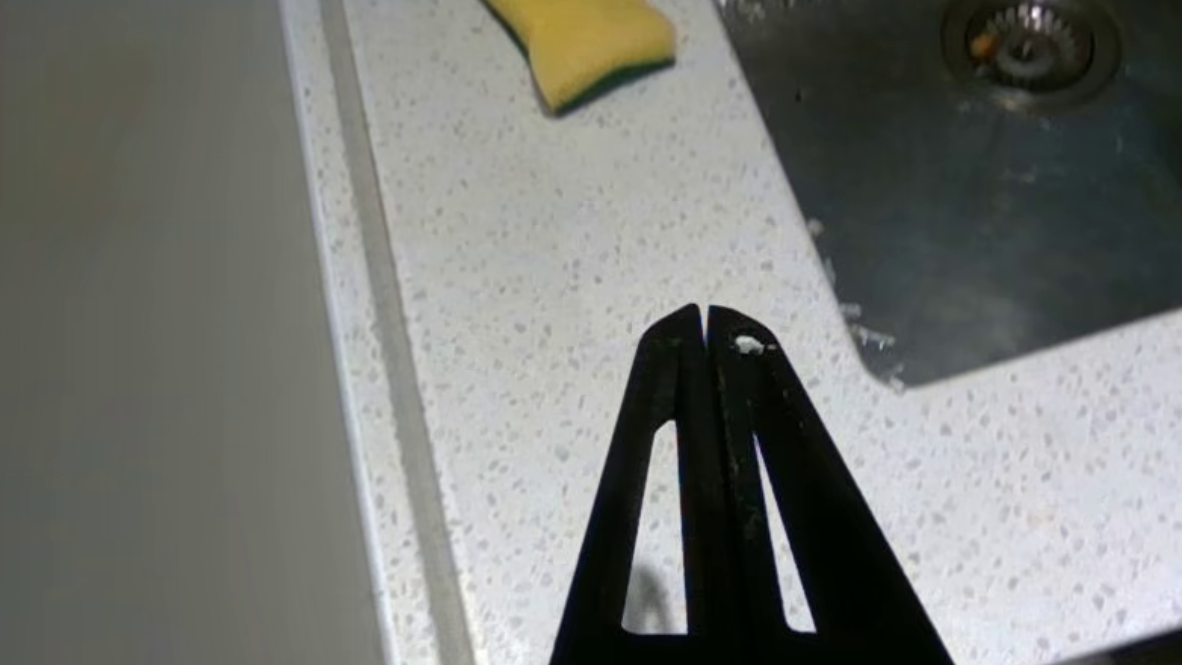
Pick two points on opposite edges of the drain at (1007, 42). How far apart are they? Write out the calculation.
True span ~ 11.6 cm
Endpoints: (943, 48), (1116, 32)
Span in pixels = sqrt((1116 - 943)**2 + (48 - 32)**2) = 174 px
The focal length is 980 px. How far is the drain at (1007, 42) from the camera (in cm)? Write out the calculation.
Distance from the camera = focal length * true span / span in pixels = 980 * 11.6 / 174 = 65.3 cm
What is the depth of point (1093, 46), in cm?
66.5
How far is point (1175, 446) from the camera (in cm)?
32.6
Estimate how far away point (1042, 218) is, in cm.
62.0
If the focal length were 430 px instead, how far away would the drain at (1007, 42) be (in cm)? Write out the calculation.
Distance from the camera = focal length * true span / span in pixels = 430 * 11.6 / 174 = 28.7 cm
